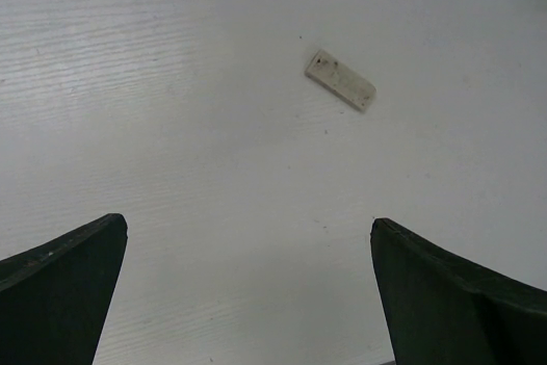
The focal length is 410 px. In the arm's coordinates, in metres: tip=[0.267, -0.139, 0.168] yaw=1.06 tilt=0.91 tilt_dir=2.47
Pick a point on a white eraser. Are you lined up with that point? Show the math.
White eraser: pixel (340, 80)
Where the gripper would land, going straight down: (210, 203)
Error right in the picture ≈ 0.095 m
Error up in the picture ≈ 0.092 m
Picture right, in the arm's axes = (cos(yaw), sin(yaw)) = (cos(1.06), sin(1.06)) = (0.489, 0.872)
Picture up, in the arm's axes = (-sin(yaw), cos(yaw)) = (-0.872, 0.489)
Move = error right * picture right + error up * picture up = 0.095 * (0.489, 0.872) + 0.092 * (-0.872, 0.489) = (-0.034, 0.128) m
Goal = tip + move = (0.267, -0.139) + (-0.034, 0.128) = (0.233, -0.011) m
Distance to move = sqrt((-0.034)^2 + 0.128^2) = 0.132 m
Lined up (within 0.02 m)? 0.132 >= 0.02, so no
